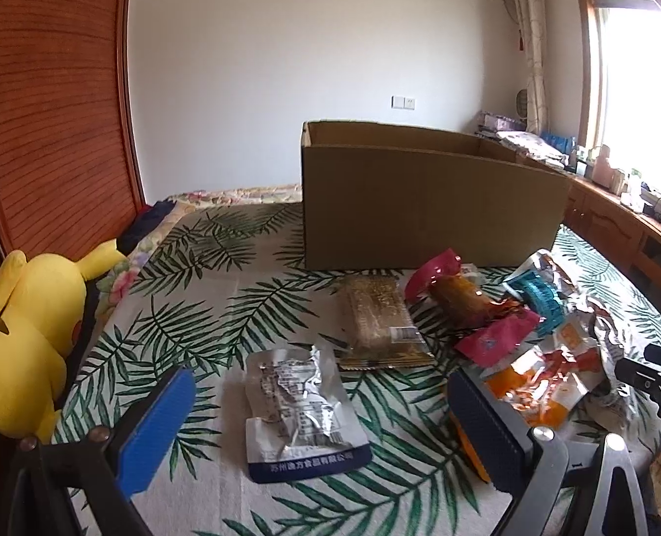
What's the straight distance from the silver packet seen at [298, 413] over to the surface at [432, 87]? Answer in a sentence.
A string stretched from the silver packet seen at [298, 413] to the surface at [432, 87] would measure 88.8 in.
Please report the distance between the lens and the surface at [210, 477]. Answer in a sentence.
Along the camera's viewing axis, the surface at [210, 477] is 4.9 in out.
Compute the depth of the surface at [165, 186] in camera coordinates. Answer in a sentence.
As far as I can tell, the surface at [165, 186] is 76.3 in from the camera.
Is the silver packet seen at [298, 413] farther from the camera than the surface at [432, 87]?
no
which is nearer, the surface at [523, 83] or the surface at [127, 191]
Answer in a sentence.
For the surface at [523, 83] versus the surface at [127, 191], closer to the camera is the surface at [127, 191].
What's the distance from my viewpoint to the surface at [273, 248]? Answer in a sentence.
The surface at [273, 248] lies at roughly 13.2 in from the camera.
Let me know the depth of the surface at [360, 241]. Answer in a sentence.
In this image, the depth of the surface at [360, 241] is roughly 11.0 in.
